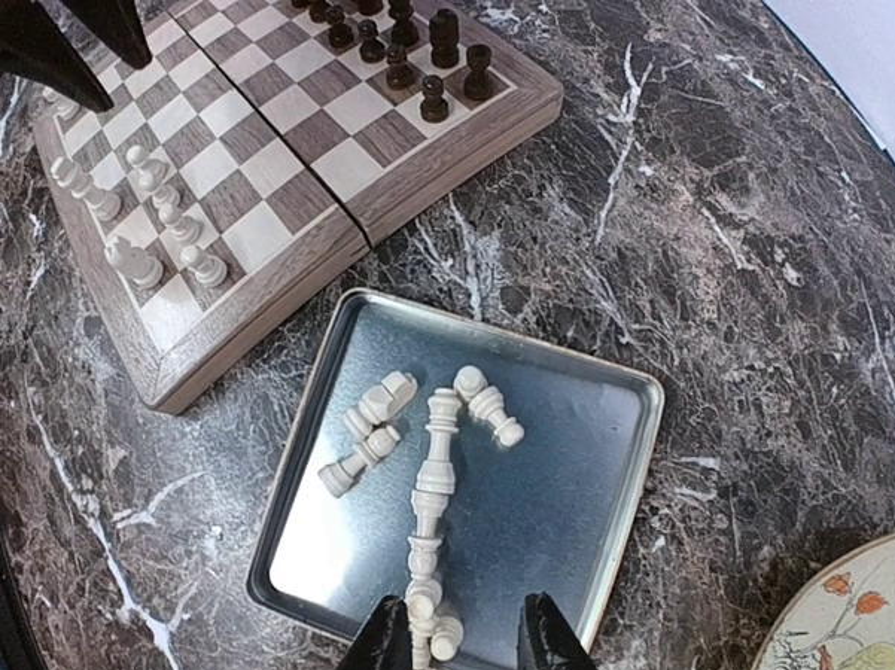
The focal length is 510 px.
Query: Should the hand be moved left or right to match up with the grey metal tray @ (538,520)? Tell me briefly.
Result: My answer: right.
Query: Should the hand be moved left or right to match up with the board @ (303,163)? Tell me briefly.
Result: My answer: left.
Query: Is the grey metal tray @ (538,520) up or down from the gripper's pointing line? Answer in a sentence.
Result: To aim directly at the grey metal tray @ (538,520), the end effector must shift, in its own frame, down.
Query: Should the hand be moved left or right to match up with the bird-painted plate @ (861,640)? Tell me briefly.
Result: My answer: right.
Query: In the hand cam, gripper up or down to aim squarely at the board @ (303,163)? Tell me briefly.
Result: In the picture, up.
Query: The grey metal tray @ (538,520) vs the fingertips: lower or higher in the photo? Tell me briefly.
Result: In the photo, the grey metal tray @ (538,520) appears higher than the fingertips.
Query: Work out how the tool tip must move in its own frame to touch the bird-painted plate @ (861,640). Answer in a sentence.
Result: Move the gripper 0.232 m to the right, 0.148 m down and 0.051 m forward.
